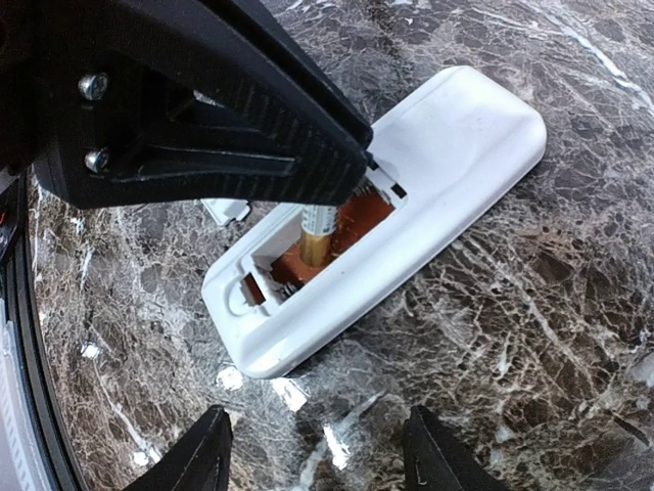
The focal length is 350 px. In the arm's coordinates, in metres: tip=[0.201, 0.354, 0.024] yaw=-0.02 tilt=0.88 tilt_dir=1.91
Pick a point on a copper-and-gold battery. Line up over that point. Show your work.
Copper-and-gold battery: pixel (319, 219)
Going straight down, the gripper lands at: (337, 417)
Offset right in the image ≈ 0.009 m, ignoring height (the point only appears left of the landing spot because of the viewpoint)
Offset up in the image ≈ 0.056 m
Image right, in the arm's axes = (cos(yaw), sin(yaw)) = (cos(-0.02), sin(-0.02)) = (1.000, -0.020)
Image up, in the arm's axes = (-sin(yaw), cos(yaw)) = (0.020, 1.000)
Move = offset right · image right + offset up · image up = 0.009 · (1.000, -0.020) + 0.056 · (0.020, 1.000) = (0.010, 0.056) m
New position = tip + move = (0.201, 0.354) + (0.010, 0.056) = (0.211, 0.410) m
Length of the move = √(0.010² + 0.056²) = 0.057 m
Lined up to begin with (within 0.02 m)? 0.057 ≥ 0.02, so no
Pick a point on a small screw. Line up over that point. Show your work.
Small screw: pixel (94, 84)
Going straight down, the gripper lands at: (337, 417)
Offset right in the image ≈ -0.013 m
Offset up in the image ≈ 0.066 m
Image right, in the arm's axes = (cos(yaw), sin(yaw)) = (cos(-0.02), sin(-0.02)) = (1.000, -0.020)
Image up, in the arm's axes = (-sin(yaw), cos(yaw)) = (0.020, 1.000)
Move = offset right · image right + offset up · image up = -0.013 · (1.000, -0.020) + 0.066 · (0.020, 1.000) = (-0.012, 0.066) m
New position = tip + move = (0.201, 0.354) + (-0.012, 0.066) = (0.189, 0.420) m
Length of the move = √((-0.012)² + 0.066²) = 0.067 m
Lined up to begin with (within 0.02 m)? 0.067 ≥ 0.02, so no
